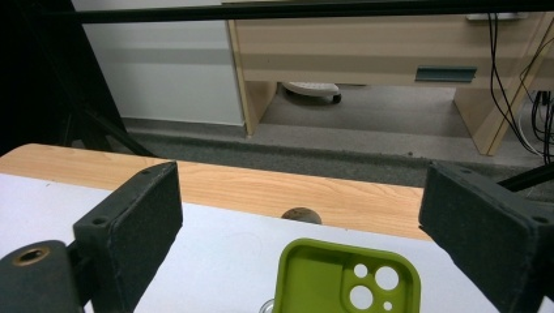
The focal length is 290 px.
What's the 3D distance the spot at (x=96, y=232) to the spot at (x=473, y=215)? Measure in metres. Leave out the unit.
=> 0.092
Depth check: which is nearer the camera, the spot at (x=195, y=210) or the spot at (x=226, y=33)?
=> spot at (x=195, y=210)
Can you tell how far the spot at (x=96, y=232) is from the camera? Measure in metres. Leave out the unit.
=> 0.059
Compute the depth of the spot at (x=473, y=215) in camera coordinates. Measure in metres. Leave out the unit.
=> 0.076
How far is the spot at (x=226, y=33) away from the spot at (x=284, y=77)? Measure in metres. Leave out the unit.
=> 0.323
